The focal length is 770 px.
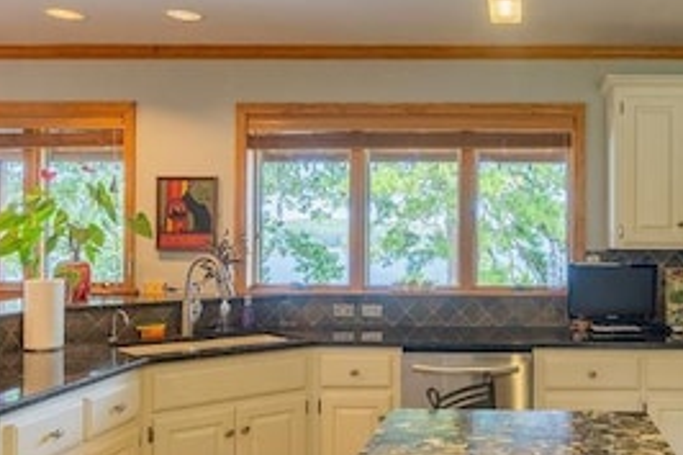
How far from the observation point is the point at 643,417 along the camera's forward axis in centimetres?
207

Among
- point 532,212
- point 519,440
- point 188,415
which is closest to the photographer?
point 519,440

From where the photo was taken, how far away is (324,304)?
443cm

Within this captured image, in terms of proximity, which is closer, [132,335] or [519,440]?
[519,440]

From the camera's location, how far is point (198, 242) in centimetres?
457

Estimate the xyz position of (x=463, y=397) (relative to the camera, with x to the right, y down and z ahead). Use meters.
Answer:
(0.52, 0.71, 3.18)

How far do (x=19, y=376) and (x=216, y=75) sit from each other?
7.23 feet

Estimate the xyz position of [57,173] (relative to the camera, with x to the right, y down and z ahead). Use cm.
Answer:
(-152, -30, 479)

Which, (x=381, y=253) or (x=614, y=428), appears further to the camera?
(x=381, y=253)

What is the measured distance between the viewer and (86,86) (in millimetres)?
4733

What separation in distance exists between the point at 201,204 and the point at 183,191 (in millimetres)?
122

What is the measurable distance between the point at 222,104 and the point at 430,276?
1507mm

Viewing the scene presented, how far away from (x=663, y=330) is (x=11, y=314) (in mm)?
2910

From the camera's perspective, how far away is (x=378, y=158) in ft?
14.5

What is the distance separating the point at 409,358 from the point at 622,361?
1.01 metres

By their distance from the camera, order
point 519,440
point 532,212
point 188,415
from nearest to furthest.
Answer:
point 519,440 → point 188,415 → point 532,212

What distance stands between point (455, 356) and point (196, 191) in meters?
1.82

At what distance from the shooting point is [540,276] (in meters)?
4.19

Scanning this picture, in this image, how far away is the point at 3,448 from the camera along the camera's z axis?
8.10 feet

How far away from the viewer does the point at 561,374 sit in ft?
11.4

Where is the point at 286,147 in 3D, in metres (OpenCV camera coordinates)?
(-0.27, -0.44, 4.52)

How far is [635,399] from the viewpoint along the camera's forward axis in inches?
134

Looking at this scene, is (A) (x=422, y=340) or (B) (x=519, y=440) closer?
(B) (x=519, y=440)
